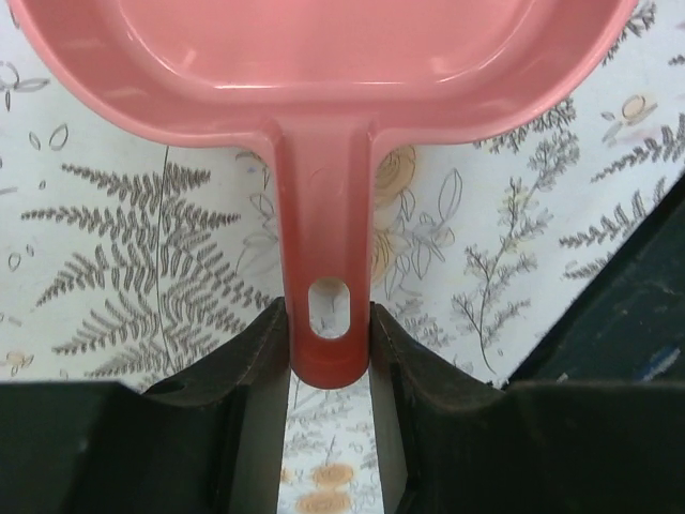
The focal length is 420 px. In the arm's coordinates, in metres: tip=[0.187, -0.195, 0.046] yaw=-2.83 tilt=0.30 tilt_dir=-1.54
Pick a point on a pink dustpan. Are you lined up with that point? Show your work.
Pink dustpan: at (315, 85)
Spot straight below the gripper: (330, 311)
Error right in the picture ≈ -0.002 m
Error up in the picture ≈ 0.071 m
Picture right, in the arm's axes = (cos(yaw), sin(yaw)) = (cos(-2.83), sin(-2.83)) = (-0.952, -0.307)
Picture up, in the arm's axes = (-sin(yaw), cos(yaw)) = (0.307, -0.952)
Move = error right * picture right + error up * picture up = -0.002 * (-0.952, -0.307) + 0.071 * (0.307, -0.952) = (0.024, -0.067) m
Goal = tip + move = (0.187, -0.195) + (0.024, -0.067) = (0.211, -0.262) m
Length of the move = sqrt(0.024^2 + (-0.067)^2) = 0.071 m
Lined up (within 0.02 m)? 0.071 >= 0.02, so no
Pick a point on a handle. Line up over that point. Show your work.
Handle: at (324, 176)
Spot straight below the gripper: (330, 311)
Error right in the picture ≈ -0.001 m
Error up in the picture ≈ 0.054 m
Picture right, in the arm's axes = (cos(yaw), sin(yaw)) = (cos(-2.83), sin(-2.83)) = (-0.952, -0.307)
Picture up, in the arm's axes = (-sin(yaw), cos(yaw)) = (0.307, -0.952)
Move = error right * picture right + error up * picture up = -0.001 * (-0.952, -0.307) + 0.054 * (0.307, -0.952) = (0.018, -0.051) m
Goal = tip + move = (0.187, -0.195) + (0.018, -0.051) = (0.205, -0.246) m
Length of the move = sqrt(0.018^2 + (-0.051)^2) = 0.054 m
Lined up before moving (within 0.02 m)? 0.054 >= 0.02, so no
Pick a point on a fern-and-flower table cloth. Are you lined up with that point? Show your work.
Fern-and-flower table cloth: at (496, 229)
Spot straight below the gripper: (330, 311)
Error right in the picture ≈ 0.069 m
Error up in the picture ≈ 0.013 m
Picture right, in the arm's axes = (cos(yaw), sin(yaw)) = (cos(-2.83), sin(-2.83)) = (-0.952, -0.307)
Picture up, in the arm's axes = (-sin(yaw), cos(yaw)) = (0.307, -0.952)
Move = error right * picture right + error up * picture up = 0.069 * (-0.952, -0.307) + 0.013 * (0.307, -0.952) = (-0.062, -0.034) m
Goal = tip + move = (0.187, -0.195) + (-0.062, -0.034) = (0.125, -0.229) m
Length of the move = sqrt((-0.062)^2 + (-0.034)^2) = 0.071 m
Lined up (within 0.02 m)? 0.071 >= 0.02, so no
